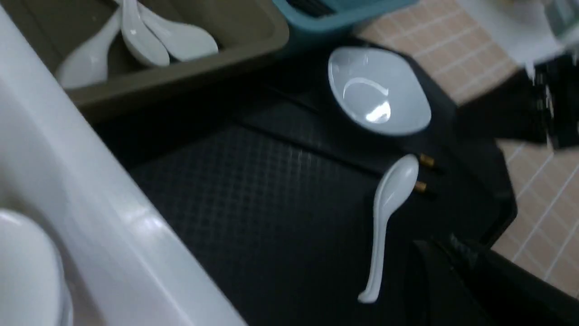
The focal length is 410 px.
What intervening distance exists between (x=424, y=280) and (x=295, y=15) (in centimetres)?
35.6

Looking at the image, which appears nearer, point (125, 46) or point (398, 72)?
point (125, 46)

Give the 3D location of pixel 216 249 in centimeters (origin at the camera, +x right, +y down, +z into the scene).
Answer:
(-6.4, 7.0, 35.1)

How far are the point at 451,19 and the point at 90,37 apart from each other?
62.6 centimetres

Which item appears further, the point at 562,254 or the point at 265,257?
the point at 562,254

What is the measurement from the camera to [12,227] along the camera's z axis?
245mm

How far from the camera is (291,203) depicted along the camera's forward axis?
1.331ft

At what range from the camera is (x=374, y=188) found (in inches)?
18.06

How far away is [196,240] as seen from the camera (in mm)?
349

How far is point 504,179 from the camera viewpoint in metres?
0.542

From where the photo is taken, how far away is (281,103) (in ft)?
1.554

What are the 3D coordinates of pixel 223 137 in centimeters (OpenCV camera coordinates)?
(-6.9, -3.1, 41.6)

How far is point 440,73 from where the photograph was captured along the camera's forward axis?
0.648 meters

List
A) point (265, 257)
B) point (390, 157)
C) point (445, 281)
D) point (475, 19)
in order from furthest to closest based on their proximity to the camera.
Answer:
point (475, 19) > point (390, 157) > point (265, 257) > point (445, 281)

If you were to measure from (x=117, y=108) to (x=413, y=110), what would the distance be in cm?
34.3

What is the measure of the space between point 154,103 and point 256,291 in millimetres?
198

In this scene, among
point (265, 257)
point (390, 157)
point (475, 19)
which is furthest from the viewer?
point (475, 19)

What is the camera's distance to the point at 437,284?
94 millimetres

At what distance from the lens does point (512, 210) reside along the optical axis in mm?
521

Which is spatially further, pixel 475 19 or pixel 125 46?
pixel 475 19

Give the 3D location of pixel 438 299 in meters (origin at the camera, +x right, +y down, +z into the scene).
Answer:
(0.032, 0.029, 0.089)

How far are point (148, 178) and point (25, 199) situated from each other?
108 millimetres

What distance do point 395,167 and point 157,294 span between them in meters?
0.316
